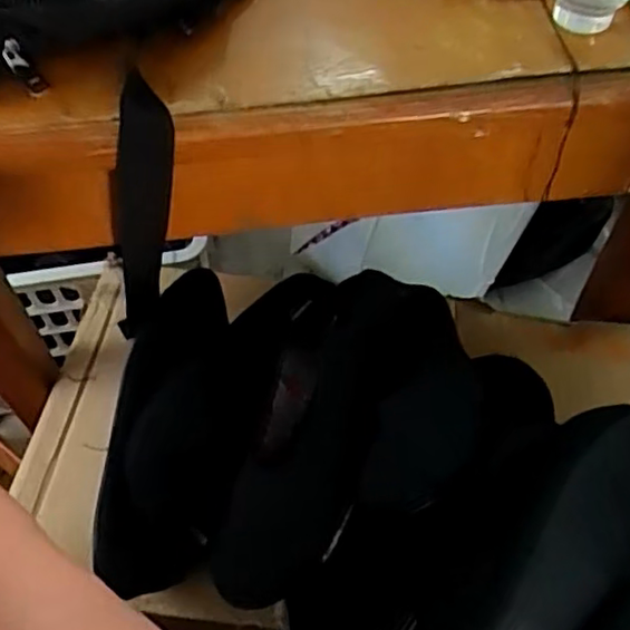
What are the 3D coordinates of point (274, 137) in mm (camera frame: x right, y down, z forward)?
(-23, -103, 417)

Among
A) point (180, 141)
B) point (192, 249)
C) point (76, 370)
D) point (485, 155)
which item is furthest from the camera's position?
point (192, 249)

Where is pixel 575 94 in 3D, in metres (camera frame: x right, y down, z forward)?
(0.155, -0.131, 0.426)

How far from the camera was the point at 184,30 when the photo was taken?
0.425 m

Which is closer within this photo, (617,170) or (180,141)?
(180,141)

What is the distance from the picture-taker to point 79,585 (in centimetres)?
26.0

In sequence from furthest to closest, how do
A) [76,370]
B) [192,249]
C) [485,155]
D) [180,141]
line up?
[192,249] > [76,370] > [485,155] > [180,141]

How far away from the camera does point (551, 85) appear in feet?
1.392

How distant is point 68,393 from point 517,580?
405 mm

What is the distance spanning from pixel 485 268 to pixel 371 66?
553 millimetres

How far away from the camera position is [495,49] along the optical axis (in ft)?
1.427

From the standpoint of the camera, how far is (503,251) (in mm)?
939

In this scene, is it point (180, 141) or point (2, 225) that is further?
point (2, 225)

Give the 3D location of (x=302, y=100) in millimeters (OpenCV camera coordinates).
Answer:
(-7, -124, 417)

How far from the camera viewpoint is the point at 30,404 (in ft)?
2.164

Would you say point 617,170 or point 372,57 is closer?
point 372,57

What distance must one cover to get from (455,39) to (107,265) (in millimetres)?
423

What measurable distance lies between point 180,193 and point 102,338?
0.260 meters

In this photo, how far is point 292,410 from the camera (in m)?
0.538

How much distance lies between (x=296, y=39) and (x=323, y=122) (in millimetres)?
67

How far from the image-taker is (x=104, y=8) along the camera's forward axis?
403mm

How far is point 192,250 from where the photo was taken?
737 mm

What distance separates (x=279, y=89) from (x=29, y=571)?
28.8 cm
